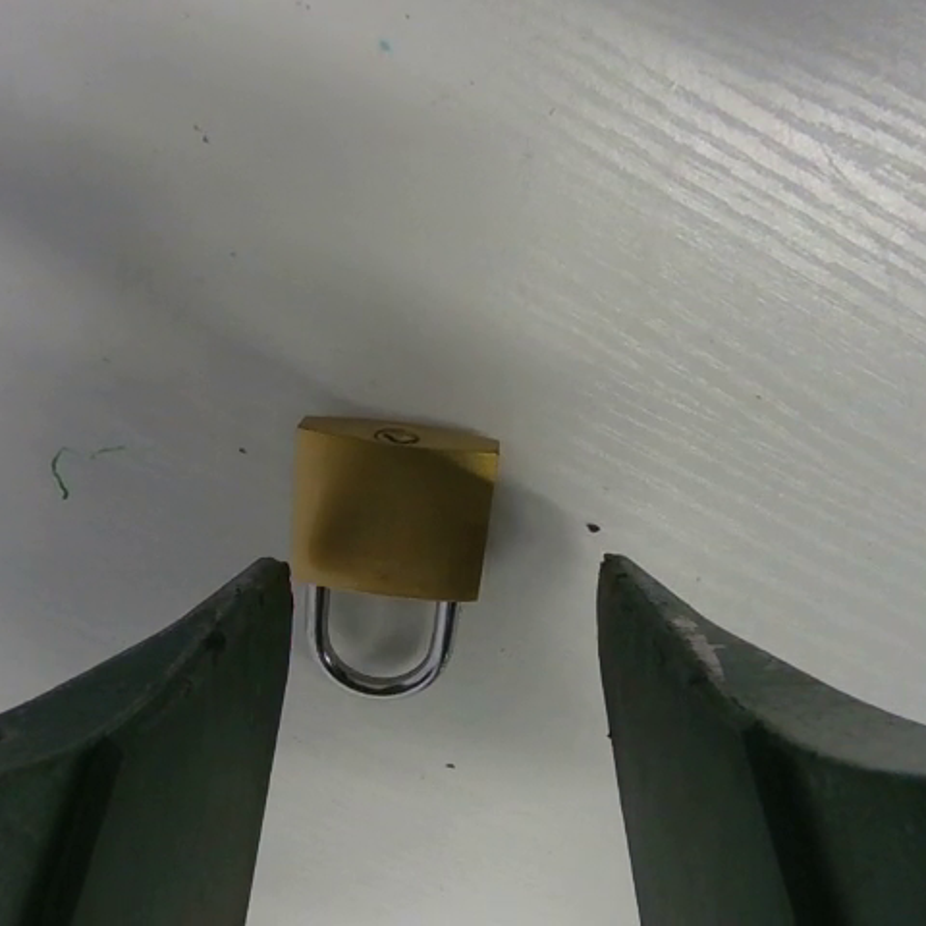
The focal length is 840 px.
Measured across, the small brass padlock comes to 1.4 inches.
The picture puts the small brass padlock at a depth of 5.8 inches.
